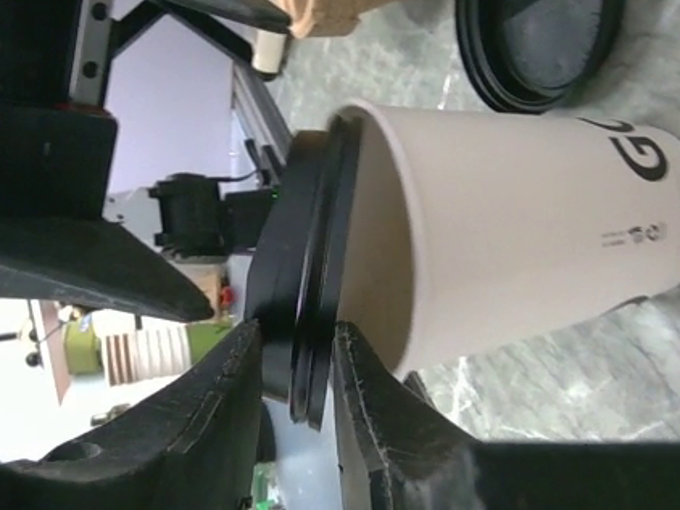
Checking pixel (355, 148) against pixel (621, 320), the farther from the camera turns out to be pixel (621, 320).
Of pixel (305, 280) and pixel (7, 29), the one farther from the camera is pixel (7, 29).
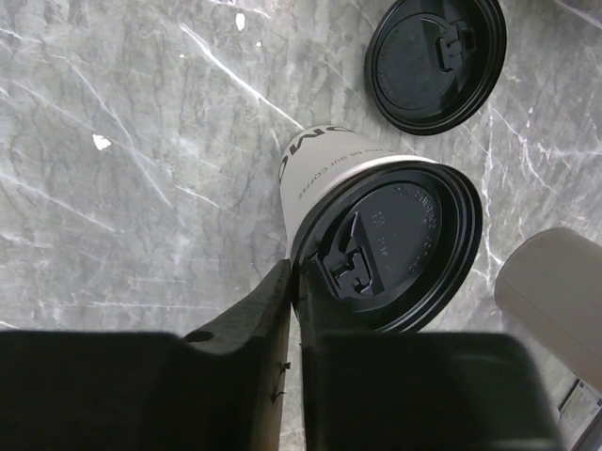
Checking pixel (86, 140) against pixel (244, 217), the farther from the camera turns out to be pixel (244, 217).
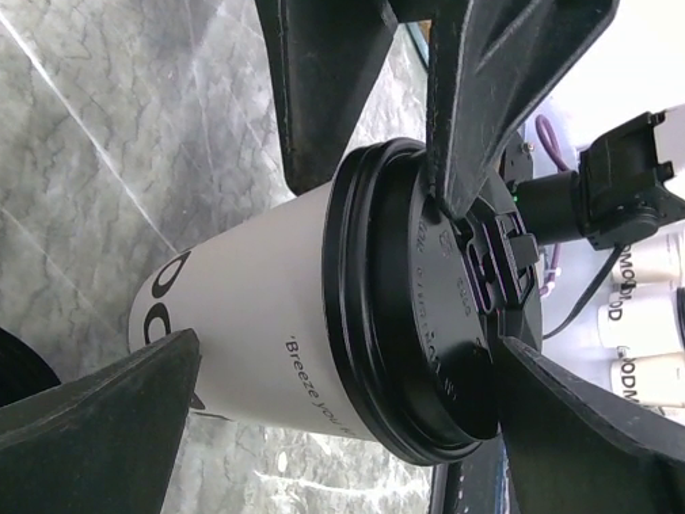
Checking pixel (385, 292) against pixel (616, 487), the farther from the camera turns out to be pixel (385, 292).
